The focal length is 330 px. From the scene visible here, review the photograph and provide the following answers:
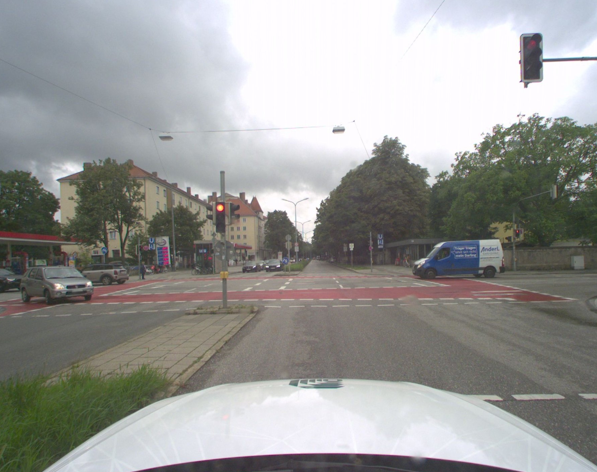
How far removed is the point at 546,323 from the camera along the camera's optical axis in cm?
681

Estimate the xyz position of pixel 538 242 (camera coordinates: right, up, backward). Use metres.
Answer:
(19.85, -0.56, -26.10)

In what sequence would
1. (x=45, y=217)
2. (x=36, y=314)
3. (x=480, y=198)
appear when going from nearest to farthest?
(x=36, y=314), (x=480, y=198), (x=45, y=217)

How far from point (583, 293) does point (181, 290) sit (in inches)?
697

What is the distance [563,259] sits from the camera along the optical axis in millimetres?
25279

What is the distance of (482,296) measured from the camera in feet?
36.8

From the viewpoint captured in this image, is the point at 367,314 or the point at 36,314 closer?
the point at 367,314

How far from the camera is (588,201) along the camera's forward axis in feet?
84.4

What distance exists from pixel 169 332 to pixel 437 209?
120 feet

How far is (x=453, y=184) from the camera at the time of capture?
93.3 ft

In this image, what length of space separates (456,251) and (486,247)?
191 cm

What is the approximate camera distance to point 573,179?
2740 cm

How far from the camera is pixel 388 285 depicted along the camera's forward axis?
16.7 meters

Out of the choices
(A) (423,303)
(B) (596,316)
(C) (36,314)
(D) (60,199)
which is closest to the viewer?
(B) (596,316)

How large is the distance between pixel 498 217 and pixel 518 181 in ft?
12.4

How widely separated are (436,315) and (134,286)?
782 inches

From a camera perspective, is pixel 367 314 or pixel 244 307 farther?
pixel 244 307

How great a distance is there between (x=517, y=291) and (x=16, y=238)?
53.4 metres

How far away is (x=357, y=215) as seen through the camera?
49830 mm

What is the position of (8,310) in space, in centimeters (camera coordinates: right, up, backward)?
(-1061, -274, -1230)

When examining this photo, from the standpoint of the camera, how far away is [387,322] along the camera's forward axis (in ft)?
24.3

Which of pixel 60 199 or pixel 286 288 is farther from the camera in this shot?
pixel 60 199

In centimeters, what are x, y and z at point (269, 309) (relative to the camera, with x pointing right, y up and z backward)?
(-80, -214, -943)
